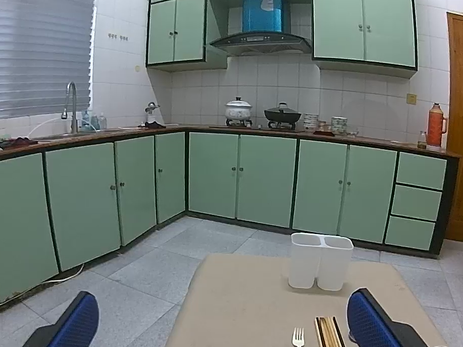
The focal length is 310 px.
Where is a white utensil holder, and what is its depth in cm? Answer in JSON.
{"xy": [305, 254], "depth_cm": 70.2}
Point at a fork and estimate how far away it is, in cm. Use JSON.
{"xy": [297, 332], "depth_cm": 57.1}
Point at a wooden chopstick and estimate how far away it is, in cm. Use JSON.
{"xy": [333, 318], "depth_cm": 60.8}
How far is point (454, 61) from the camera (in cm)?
186.0
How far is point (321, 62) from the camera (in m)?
2.075
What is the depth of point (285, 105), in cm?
238.1
